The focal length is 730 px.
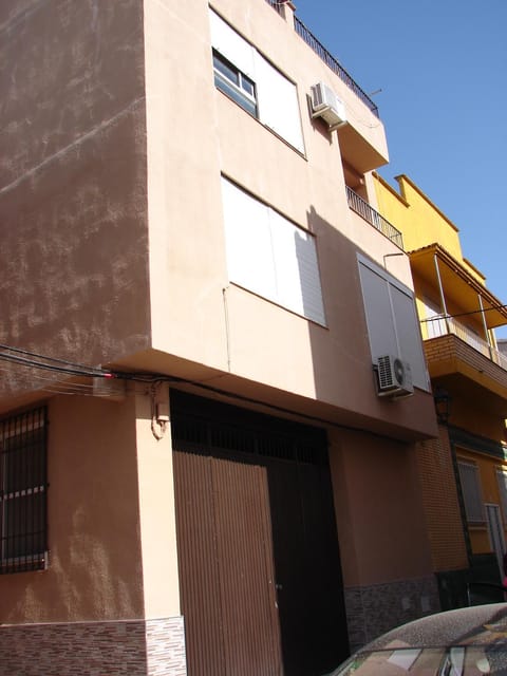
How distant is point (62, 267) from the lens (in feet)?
29.2

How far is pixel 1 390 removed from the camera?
9023 millimetres

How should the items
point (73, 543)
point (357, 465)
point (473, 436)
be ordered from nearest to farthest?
1. point (73, 543)
2. point (357, 465)
3. point (473, 436)

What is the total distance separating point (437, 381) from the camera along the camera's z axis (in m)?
15.7

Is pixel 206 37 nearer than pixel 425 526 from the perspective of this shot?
Yes

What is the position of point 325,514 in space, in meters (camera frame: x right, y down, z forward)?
(1.16, 2.84, 11.68)

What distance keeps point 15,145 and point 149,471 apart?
5292 millimetres

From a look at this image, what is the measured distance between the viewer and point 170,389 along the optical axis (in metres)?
9.11

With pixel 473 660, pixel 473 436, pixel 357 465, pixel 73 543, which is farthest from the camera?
pixel 473 436

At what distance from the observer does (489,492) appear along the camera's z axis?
704 inches

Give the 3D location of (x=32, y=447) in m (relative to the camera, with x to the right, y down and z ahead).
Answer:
(-2.78, 1.38, 9.14)

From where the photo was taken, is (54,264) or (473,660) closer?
(473,660)

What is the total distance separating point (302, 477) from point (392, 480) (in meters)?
2.56

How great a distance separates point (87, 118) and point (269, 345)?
3750 mm

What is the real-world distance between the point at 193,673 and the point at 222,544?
5.18 ft

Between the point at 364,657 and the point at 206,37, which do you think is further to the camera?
the point at 206,37

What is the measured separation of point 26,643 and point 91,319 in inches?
146

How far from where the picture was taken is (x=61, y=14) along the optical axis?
10.3 meters

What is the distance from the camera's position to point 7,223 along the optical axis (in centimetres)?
994

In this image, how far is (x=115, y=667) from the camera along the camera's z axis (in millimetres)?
7371

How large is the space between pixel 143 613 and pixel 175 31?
7186 millimetres

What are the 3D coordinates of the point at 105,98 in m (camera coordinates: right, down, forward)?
(-1.88, -3.02, 9.18)

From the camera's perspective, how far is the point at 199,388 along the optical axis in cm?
912
